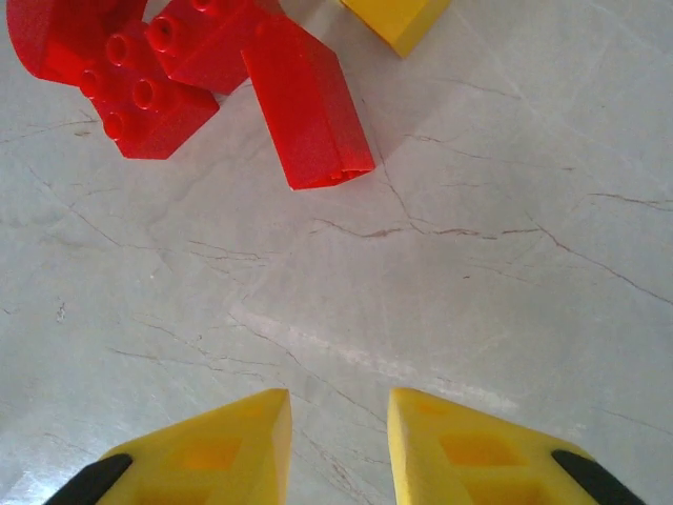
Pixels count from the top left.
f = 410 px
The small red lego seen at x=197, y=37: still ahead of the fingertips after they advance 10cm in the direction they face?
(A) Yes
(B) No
B

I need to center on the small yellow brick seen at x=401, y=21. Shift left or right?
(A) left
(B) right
B

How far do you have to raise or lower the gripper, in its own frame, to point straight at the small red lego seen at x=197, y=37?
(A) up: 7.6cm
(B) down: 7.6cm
A

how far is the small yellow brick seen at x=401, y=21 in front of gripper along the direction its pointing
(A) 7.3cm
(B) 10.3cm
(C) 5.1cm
C

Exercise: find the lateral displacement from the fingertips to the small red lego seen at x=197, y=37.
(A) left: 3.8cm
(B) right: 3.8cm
A

